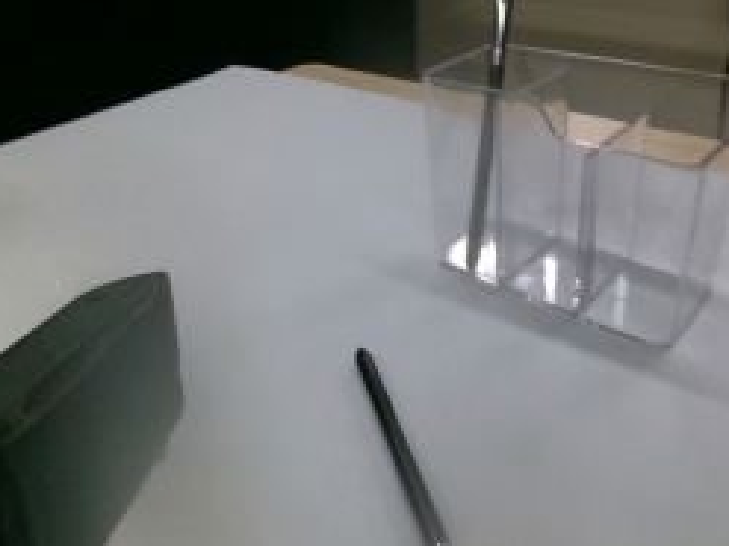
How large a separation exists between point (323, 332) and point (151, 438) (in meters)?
0.213

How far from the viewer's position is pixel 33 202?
455 mm

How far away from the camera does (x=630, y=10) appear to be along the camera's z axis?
1355 mm

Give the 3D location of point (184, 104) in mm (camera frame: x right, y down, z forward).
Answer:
(-164, -155, 600)

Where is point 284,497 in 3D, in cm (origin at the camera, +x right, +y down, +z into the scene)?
(-2.7, 7.7, 22.6)

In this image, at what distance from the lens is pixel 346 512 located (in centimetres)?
21.7

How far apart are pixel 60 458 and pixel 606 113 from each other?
27.3 cm

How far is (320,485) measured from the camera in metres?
0.228

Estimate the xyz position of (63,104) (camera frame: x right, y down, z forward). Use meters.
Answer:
(-0.399, -0.225, 0.884)

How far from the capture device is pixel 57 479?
0.068m

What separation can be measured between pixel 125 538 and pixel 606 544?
0.155m

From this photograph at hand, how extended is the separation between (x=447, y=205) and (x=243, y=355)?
0.389 feet

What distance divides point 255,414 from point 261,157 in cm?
26.0

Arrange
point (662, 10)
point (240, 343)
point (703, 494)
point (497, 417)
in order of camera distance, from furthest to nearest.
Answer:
point (662, 10) → point (240, 343) → point (497, 417) → point (703, 494)

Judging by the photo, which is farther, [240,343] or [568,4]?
[568,4]

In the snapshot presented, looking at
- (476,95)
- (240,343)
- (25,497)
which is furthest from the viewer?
(240,343)

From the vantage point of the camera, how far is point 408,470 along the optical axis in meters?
0.222

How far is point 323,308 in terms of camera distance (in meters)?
0.314

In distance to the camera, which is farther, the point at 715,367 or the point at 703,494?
the point at 715,367

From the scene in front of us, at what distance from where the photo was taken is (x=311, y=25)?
1.173m

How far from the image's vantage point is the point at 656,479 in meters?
0.210

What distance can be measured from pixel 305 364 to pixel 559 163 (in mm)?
136

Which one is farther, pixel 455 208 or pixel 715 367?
pixel 455 208
